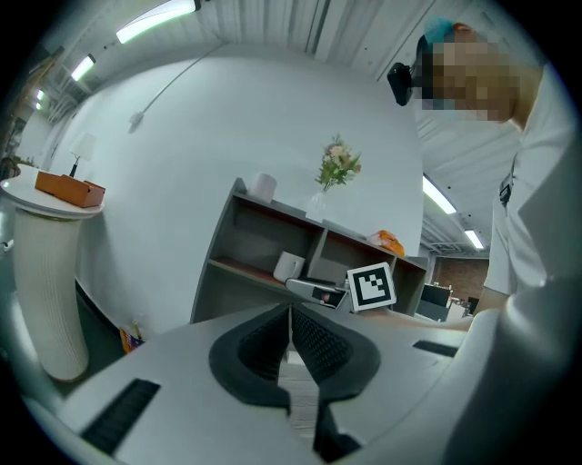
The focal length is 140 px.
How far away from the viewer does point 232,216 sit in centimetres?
45.7

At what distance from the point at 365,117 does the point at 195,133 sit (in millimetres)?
1013

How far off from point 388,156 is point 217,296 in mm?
1135

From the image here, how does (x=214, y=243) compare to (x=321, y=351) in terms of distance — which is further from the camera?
(x=214, y=243)

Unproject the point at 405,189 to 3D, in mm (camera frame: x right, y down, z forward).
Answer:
(665, -255, 652)

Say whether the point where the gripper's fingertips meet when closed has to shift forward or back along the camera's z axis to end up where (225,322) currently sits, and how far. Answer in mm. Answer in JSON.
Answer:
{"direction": "back", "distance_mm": 41}

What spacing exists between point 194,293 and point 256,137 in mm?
766

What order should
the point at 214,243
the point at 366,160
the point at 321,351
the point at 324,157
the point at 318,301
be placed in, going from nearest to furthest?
the point at 321,351, the point at 318,301, the point at 214,243, the point at 324,157, the point at 366,160

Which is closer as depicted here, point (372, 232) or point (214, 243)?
point (214, 243)

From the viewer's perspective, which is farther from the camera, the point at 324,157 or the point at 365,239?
the point at 365,239

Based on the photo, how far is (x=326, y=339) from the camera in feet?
0.211

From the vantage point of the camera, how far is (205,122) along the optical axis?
55.5 centimetres

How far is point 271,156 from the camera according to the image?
0.572 meters

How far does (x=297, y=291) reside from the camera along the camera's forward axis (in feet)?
0.848

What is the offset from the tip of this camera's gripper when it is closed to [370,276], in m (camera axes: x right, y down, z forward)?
(0.115, 0.016, 0.083)

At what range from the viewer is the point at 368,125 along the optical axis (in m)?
0.665

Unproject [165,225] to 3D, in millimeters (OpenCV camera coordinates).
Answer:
(-569, -32, 488)

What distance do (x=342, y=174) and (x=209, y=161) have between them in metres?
0.582

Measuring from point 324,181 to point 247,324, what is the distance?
1.589ft

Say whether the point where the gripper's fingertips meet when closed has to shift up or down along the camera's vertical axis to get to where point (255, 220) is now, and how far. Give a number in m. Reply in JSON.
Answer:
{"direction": "up", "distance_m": 0.102}

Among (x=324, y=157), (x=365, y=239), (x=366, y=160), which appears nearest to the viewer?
(x=324, y=157)

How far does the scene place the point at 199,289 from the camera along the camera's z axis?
1.154 feet

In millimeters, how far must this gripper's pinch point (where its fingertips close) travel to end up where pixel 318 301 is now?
153

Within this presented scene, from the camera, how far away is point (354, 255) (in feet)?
1.844

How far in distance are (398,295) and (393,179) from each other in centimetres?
64.0

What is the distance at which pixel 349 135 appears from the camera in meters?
0.634

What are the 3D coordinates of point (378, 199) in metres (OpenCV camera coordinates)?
(0.439, -0.169, 0.615)
